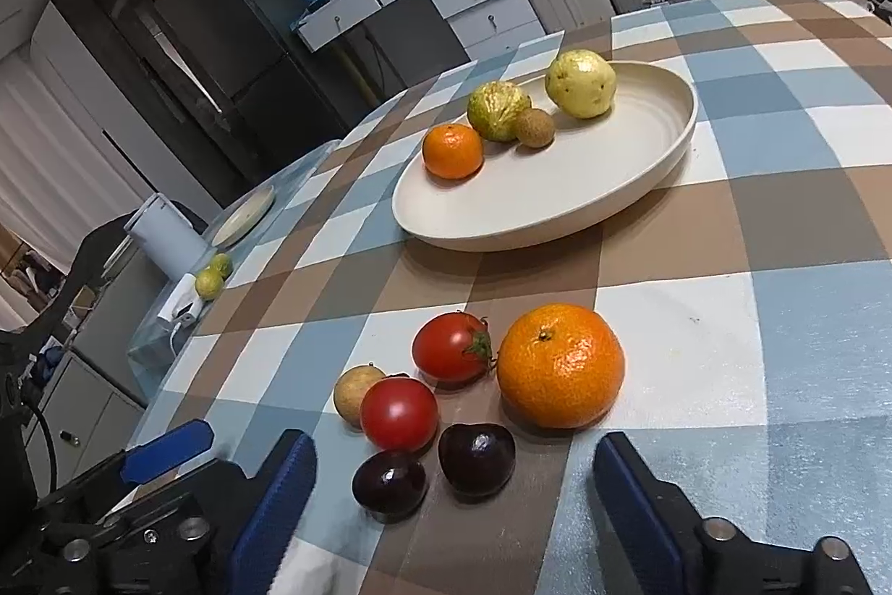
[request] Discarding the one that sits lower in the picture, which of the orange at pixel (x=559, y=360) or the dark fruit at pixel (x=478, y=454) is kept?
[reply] The orange.
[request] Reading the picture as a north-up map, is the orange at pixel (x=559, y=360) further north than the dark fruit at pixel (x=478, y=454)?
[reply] Yes.
